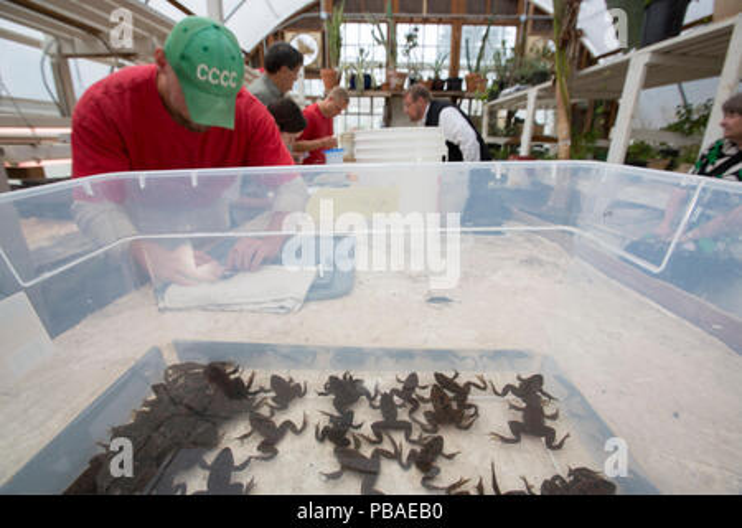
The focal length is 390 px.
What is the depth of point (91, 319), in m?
0.760
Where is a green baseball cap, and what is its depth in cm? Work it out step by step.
Position in the image: (206, 70)
Opposite edges: (192, 17), (225, 127)
Span in pixels = sqrt((225 - 192)^2 + (127 - 17)^2) = 115 px
Actual span ≈ 22.7 cm
Distance from the camera = focal length * actual span / span in pixels = 390 * 22.7 / 115 = 77.0 cm
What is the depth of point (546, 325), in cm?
85.3
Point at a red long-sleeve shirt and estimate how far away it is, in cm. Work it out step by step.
Position in the image: (165, 142)
Opposite edges: (73, 126), (291, 155)
Span in pixels = sqrt((291 - 73)^2 + (155 - 126)^2) = 220 px
Actual span ≈ 50.4 cm
Distance from the camera = focal length * actual span / span in pixels = 390 * 50.4 / 220 = 89.3 cm
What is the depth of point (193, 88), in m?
0.789
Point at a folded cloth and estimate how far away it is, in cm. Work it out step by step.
Position in the image: (244, 292)
Opposite edges: (160, 301), (310, 286)
Span in pixels = sqrt((310 - 160)^2 + (301 - 286)^2) = 151 px
Actual span ≈ 32.9 cm
Distance from the camera = focal length * actual span / span in pixels = 390 * 32.9 / 151 = 85.0 cm
